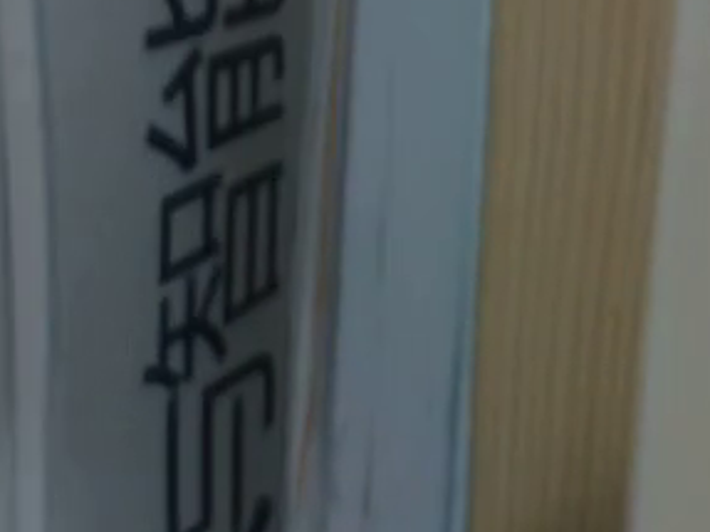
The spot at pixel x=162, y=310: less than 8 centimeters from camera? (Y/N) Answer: N
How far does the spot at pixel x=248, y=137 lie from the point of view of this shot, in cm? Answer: Close to 12.3 centimeters.
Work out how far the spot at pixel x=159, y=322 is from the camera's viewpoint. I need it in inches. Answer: That's 4.8 inches.
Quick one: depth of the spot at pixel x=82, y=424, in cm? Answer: About 11.8 centimeters from the camera.
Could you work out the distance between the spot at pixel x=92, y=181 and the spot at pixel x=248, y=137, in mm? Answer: Somewhere around 15 millimeters.
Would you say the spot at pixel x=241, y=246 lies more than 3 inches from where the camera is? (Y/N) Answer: Y
